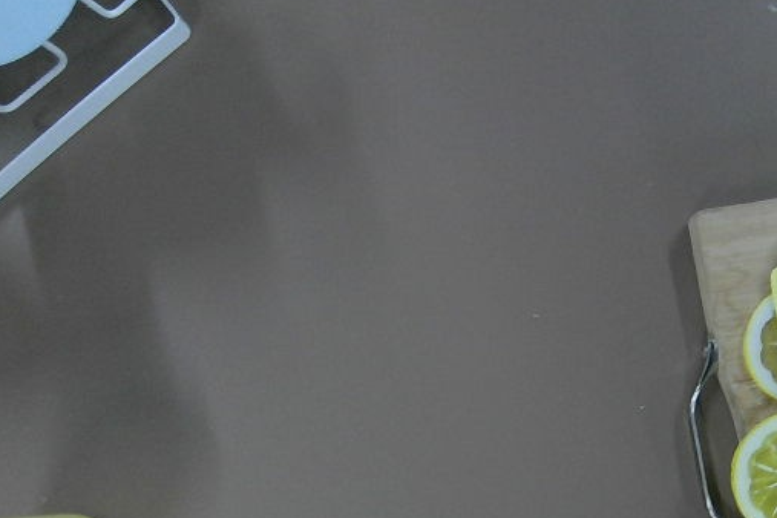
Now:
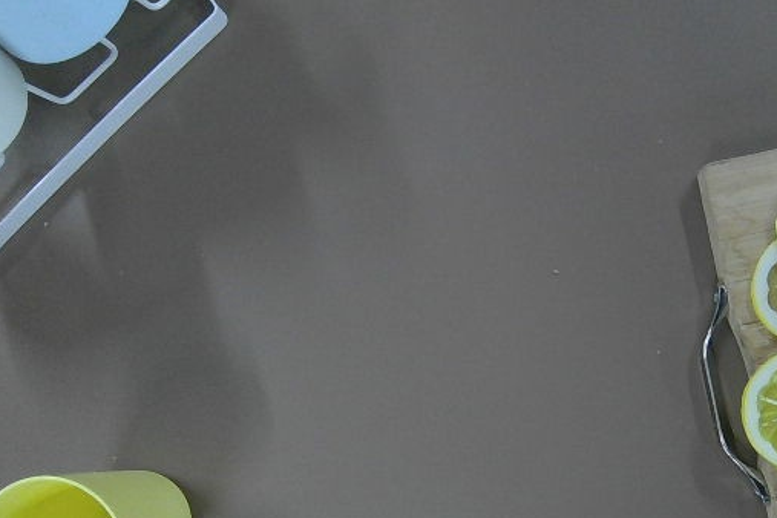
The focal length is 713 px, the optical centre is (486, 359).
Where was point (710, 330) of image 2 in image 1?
[698, 386]
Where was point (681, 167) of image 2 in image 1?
[672, 212]
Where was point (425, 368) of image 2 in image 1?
[391, 415]
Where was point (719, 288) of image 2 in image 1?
[709, 343]
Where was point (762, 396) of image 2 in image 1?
[754, 460]
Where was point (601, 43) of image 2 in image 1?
[593, 78]
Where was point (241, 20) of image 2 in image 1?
[204, 34]
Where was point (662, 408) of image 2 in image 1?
[646, 467]
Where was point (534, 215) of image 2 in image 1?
[515, 255]
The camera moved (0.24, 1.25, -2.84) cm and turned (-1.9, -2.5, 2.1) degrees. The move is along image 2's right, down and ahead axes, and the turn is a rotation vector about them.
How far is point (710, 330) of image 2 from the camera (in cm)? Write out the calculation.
Same point in image 1: (698, 386)
Lens distortion: small
Without the rotation = (698, 386) rotated by (1.9, 2.5, -2.1) degrees = (733, 354)
Parallax in y = 354 − 330 = 24 px
Pixels from centre = 354 − 359 = -5 px
Depth = (focal length × move down − pixels from centre × move ahead) / parallax = (713 × 1.25 − (-5) × (-2.84)) / 24 = (891.25 − 14.2) / 24 = 877.05 / 24 = 36.5 cm
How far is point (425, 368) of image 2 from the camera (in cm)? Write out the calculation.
Same point in image 1: (391, 415)
Lens distortion: small
Without the rotation = (391, 415) rotated by (1.9, 2.5, -2.1) degrees = (424, 394)
Parallax in y = 394 − 368 = 26 px
Pixels from centre = 394 − 359 = 35 px
Depth = (focal length × move down − pixels from centre × move ahead) / parallax = (713 × 1.25 − 35 × (-2.84)) / 26 = (891.25 − (-99.4)) / 26 = 990.65 / 26 = 38.1 cm
